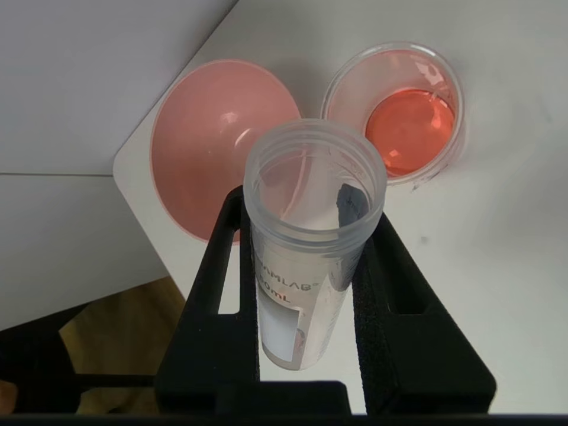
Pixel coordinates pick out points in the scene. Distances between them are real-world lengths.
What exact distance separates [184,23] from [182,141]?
11.3 cm

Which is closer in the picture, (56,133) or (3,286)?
(56,133)

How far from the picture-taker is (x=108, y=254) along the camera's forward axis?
26.82 inches

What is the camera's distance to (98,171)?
45.9 cm

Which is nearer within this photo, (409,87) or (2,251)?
(409,87)

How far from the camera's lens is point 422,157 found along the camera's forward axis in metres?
0.313

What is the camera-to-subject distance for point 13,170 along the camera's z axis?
37.0cm

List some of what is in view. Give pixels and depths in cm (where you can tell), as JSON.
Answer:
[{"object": "bowl", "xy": [199, 148], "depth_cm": 37.0}, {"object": "beaker", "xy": [400, 112]}, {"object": "empty tube", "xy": [313, 195]}]

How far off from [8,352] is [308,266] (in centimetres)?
106.7

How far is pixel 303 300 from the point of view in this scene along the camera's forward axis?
0.366 feet

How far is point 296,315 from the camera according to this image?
0.390 ft

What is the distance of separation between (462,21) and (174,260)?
1.176 ft

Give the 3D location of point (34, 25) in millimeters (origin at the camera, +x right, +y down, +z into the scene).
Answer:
(-185, -138, 270)

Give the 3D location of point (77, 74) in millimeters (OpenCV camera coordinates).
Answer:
(-183, -123, 328)

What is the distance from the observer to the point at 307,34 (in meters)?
0.348

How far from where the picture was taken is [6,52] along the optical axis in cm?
27.3

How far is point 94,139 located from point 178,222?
0.168 m

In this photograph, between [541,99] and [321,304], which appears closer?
[321,304]
